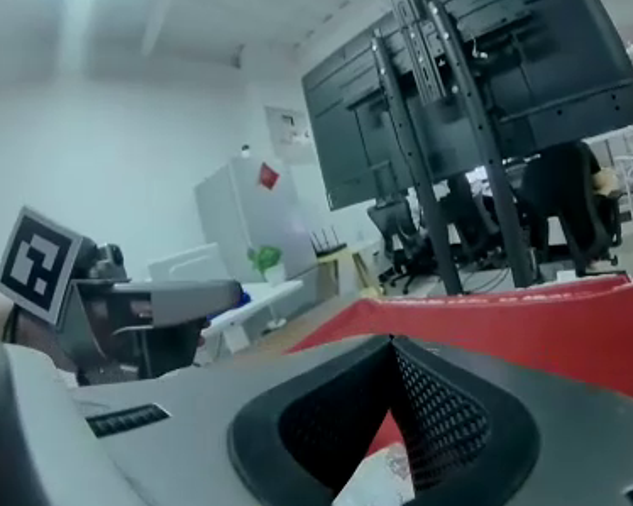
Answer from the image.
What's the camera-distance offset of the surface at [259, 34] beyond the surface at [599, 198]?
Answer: 130.3 centimetres.
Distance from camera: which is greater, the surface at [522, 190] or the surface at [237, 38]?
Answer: The surface at [237, 38].
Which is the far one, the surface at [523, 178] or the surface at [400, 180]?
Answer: The surface at [523, 178].
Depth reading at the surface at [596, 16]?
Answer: 22.7 centimetres.
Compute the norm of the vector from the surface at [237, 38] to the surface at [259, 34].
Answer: 23.2 centimetres.
